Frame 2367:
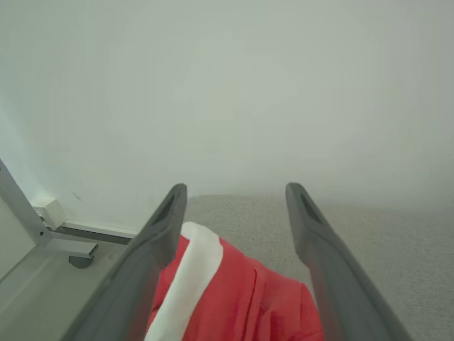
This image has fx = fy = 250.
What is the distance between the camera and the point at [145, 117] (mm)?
Around 516 mm.
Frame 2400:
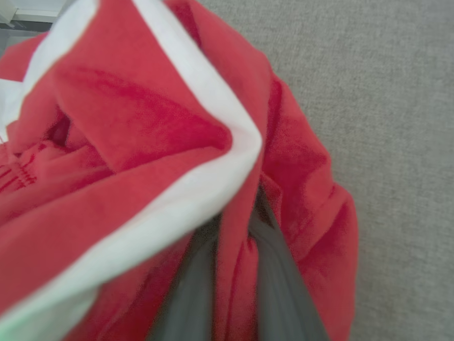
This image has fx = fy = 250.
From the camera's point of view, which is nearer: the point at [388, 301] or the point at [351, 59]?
The point at [388, 301], by the look of it.
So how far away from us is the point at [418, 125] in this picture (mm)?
Roughly 97 mm from the viewpoint.
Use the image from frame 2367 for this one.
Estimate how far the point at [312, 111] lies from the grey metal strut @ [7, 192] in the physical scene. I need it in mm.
Around 762 mm.
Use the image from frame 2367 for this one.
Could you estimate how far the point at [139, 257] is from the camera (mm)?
Depth: 71 mm.
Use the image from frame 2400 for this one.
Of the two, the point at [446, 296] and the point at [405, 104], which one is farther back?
The point at [405, 104] is farther.
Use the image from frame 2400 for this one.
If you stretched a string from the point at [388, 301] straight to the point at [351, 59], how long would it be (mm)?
Estimated: 101 mm.
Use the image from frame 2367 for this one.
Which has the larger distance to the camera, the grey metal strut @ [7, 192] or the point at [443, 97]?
The grey metal strut @ [7, 192], it's more distant.
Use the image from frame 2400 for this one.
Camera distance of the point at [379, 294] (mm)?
Approximately 84 mm.
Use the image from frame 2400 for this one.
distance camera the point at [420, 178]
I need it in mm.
92 mm, roughly.
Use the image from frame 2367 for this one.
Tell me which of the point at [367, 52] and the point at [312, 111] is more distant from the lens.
The point at [312, 111] is the farther one.
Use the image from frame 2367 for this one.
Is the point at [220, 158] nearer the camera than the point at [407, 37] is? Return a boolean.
false
